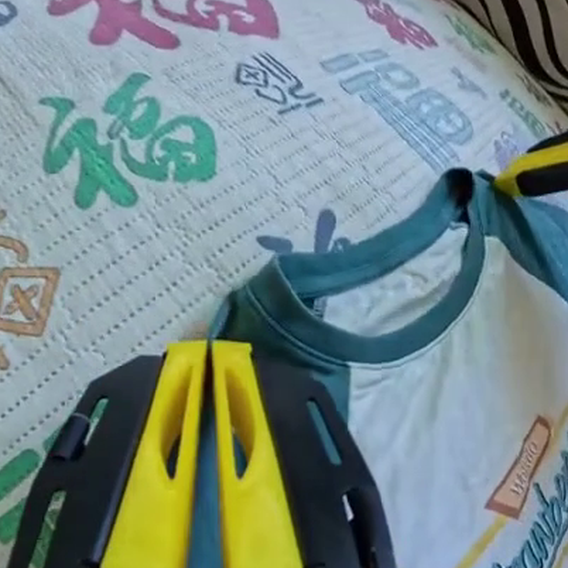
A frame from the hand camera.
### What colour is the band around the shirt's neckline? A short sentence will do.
The neckline band is teal.

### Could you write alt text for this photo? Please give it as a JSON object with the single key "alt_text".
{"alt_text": "Two black-and-yellow grippers holding a shirt by its shoulders above a bed cover printed with colourful characters."}

### between point (396,219) and point (77,523) which is further from camera
point (396,219)

### Point (506,184) or point (283,339), which one's closer?
point (283,339)

### Camera-to-white t-shirt at (455,406) range? Report lengths in centimetres. Leave out the unit.
22.7

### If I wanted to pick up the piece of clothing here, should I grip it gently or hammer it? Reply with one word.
Gently

